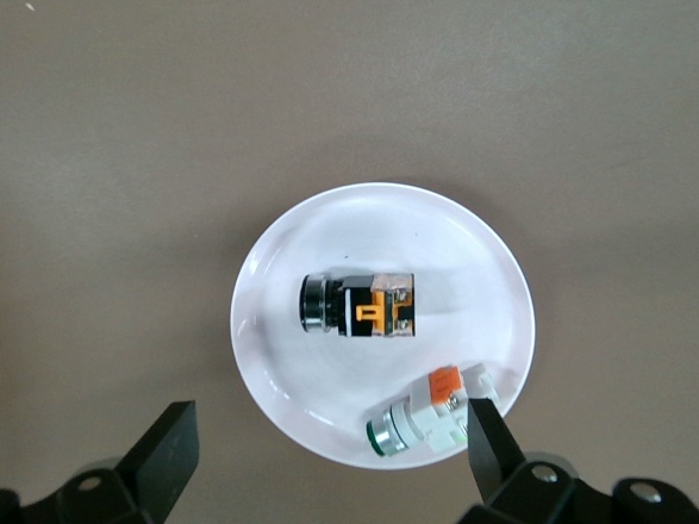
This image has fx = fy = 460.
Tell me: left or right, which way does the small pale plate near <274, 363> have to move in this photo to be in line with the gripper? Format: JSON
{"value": "right"}
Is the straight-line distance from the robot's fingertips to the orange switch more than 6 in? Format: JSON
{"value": false}
